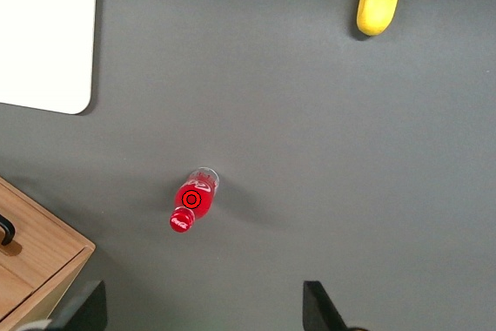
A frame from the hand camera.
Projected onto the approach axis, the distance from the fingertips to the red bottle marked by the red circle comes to 12 inches.
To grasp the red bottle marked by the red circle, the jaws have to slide left.
